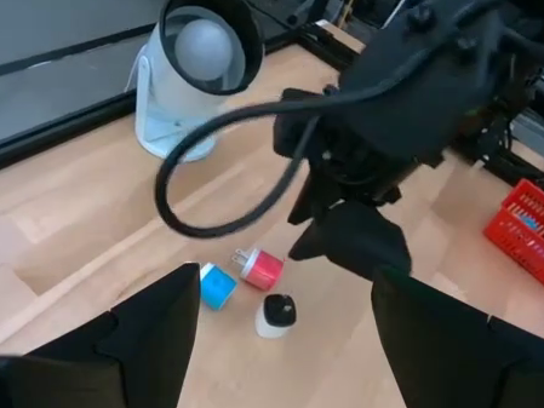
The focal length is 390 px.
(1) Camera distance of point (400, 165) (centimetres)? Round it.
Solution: ~28 centimetres
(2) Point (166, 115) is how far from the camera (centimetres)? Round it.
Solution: ~46 centimetres
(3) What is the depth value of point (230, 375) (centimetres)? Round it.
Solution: ~34 centimetres
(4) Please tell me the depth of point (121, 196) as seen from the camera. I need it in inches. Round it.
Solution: ~17 inches
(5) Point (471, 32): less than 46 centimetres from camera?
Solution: yep
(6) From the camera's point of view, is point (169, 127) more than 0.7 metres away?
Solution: nope
